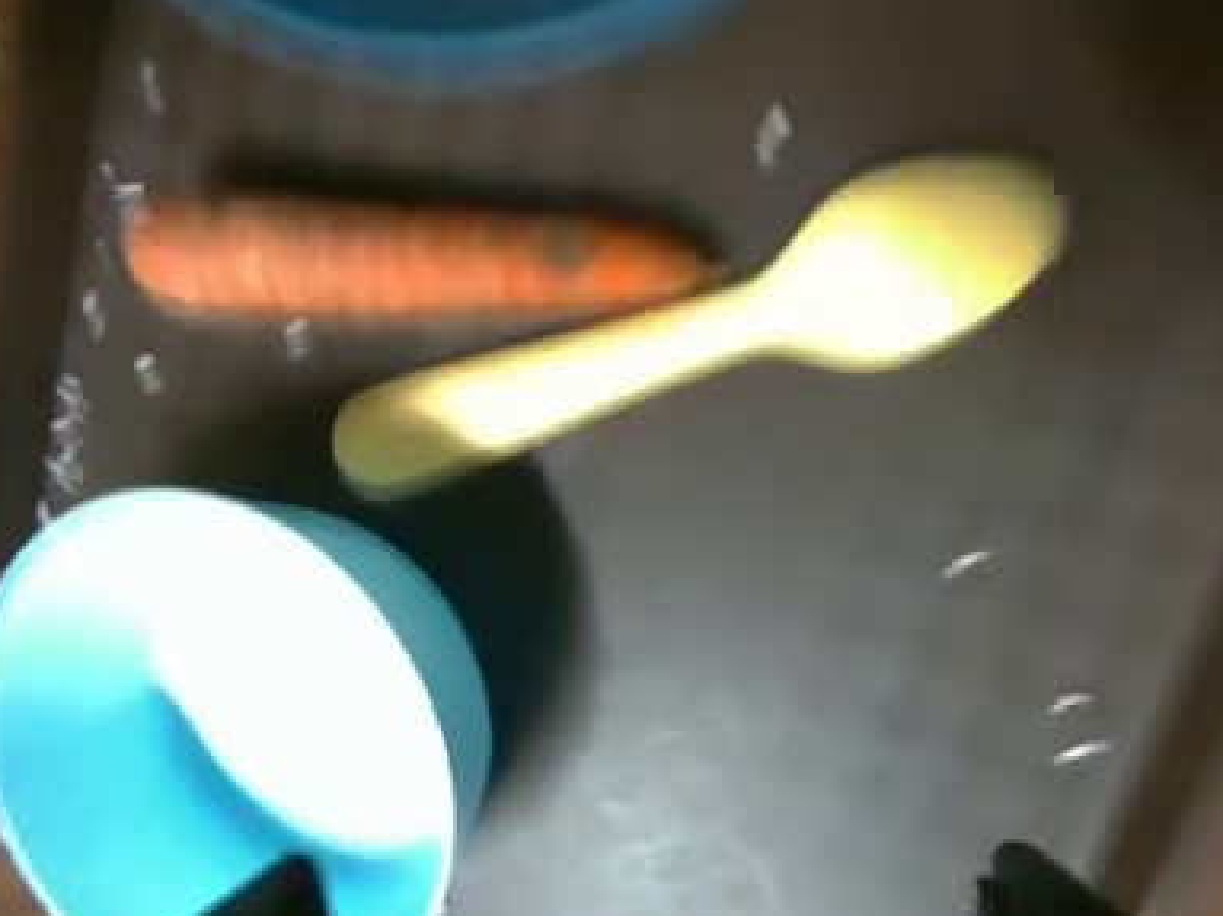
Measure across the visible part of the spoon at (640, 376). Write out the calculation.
Real size ≈ 15.8 cm
Edge pixels: (371, 494), (1056, 195)
Size in pixels = √((1056 - 371)² + (494 - 195)²) = 747 px
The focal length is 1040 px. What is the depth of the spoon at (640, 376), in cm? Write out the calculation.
Distance = focal length · real size / size in pixels = 1040 · 15.8 / 747 = 22.0 cm
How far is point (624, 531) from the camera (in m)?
0.23
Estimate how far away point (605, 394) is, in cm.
22.0
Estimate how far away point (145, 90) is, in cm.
24.3
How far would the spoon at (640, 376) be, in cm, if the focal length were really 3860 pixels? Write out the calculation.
Distance = focal length · real size / size in pixels = 3860 · 15.8 / 747 = 81.6 cm
